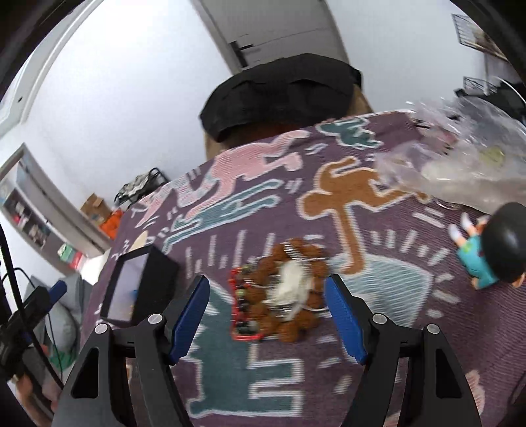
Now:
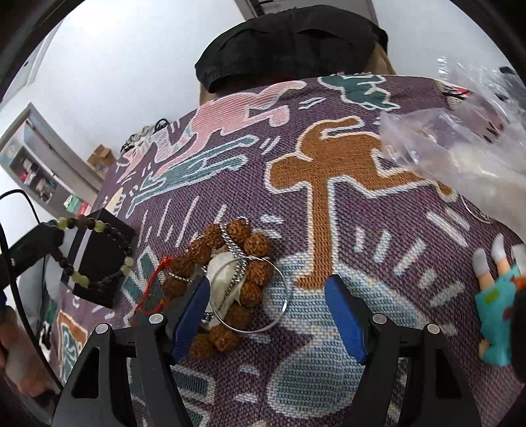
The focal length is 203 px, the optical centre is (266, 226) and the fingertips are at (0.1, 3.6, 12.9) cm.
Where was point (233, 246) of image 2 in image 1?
[299, 255]
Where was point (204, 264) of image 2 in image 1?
[272, 273]
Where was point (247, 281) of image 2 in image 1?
[315, 275]
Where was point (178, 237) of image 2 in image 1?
[234, 263]
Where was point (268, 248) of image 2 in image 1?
[321, 253]
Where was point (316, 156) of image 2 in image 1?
[332, 190]
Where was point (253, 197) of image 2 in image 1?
[294, 224]
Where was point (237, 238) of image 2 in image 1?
[300, 249]
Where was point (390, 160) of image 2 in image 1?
[383, 185]
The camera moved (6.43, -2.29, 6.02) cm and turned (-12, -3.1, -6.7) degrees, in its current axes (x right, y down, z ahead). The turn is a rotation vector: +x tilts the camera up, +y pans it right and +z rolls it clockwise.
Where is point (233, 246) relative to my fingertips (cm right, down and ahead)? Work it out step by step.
Match in image 1: (299, 255)
Lens distortion: small
Without the rotation = (299, 255) rotated by (12, 3.1, 6.7) degrees = (309, 217)
Shift in x = 309 - 233 = 76 px
Pixels from centre = 309 - 266 = 43 px
Depth = (focal length * move right - pixels from centre * move ahead) / shift = (203 * 6.43 - 43 * 6.02) / 76 = (1305.29 - 258.86) / 76 = 1046.43 / 76 = 13.8 cm
Right of the camera = (x - centre x) * depth / focal length = (233 - 266) * 13.8 / 203 = -2.2 cm
Down from the camera = (y - centre y) * depth / focal length = (246 - 226) * 13.8 / 203 = 1.4 cm
Offset = (right, down, depth) - fingertips = (-2.2, 1.4, 13.8) - (0.1, 3.6, 12.9) = (-2.3, -2.2, 0.9) cm
Between the fingers? no
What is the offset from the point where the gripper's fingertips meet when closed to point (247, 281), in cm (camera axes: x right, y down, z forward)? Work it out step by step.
Match in image 1: (315, 275)
Lens distortion: small
Without the rotation = (315, 275) rotated by (12, 3.1, 6.7) degrees = (322, 238)
Shift in x = 322 - 247 = 75 px
Pixels from centre = 322 - 266 = 56 px
Depth = (focal length * move right - pixels from centre * move ahead) / shift = (203 * 6.43 - 56 * 6.02) / 75 = (1305.29 - 337.12) / 75 = 968.17 / 75 = 12.9 cm
Right of the camera ~ -1.3 cm
Down from the camera ~ 3.7 cm
Offset = (right, down, depth) - fingertips = (-1.3, 3.7, 12.9) - (0.1, 3.6, 12.9) = (-1.4, 0.1, 0.0) cm
Between the fingers? yes
